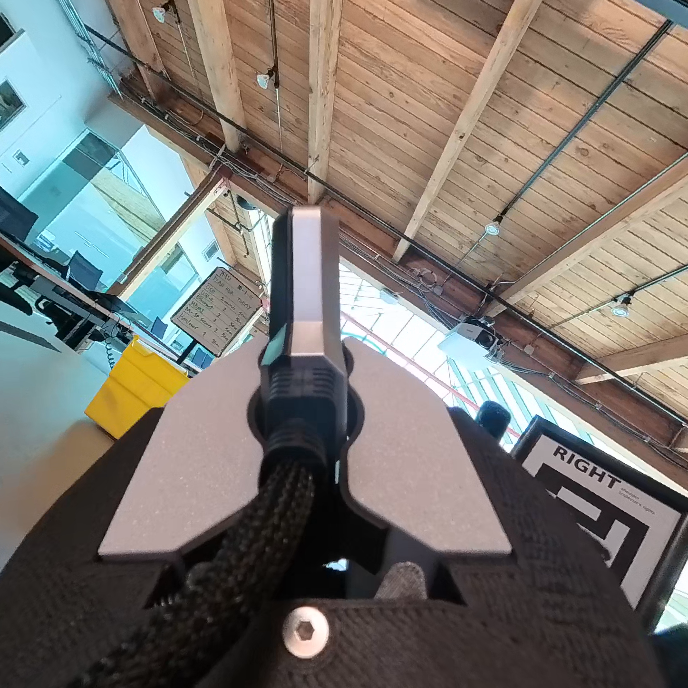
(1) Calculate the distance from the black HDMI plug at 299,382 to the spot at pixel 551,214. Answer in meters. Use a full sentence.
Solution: Taking depth into account, the black HDMI plug at 299,382 and the spot at pixel 551,214 are 3.78 meters apart.
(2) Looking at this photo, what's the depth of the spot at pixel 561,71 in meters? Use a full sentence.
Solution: The distance from the camera to the spot at pixel 561,71 is 2.51 meters.
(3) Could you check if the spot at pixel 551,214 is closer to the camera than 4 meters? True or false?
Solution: True
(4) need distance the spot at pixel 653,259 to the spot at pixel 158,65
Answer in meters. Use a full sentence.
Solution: The distance of the spot at pixel 653,259 from the spot at pixel 158,65 is about 5.60 meters.
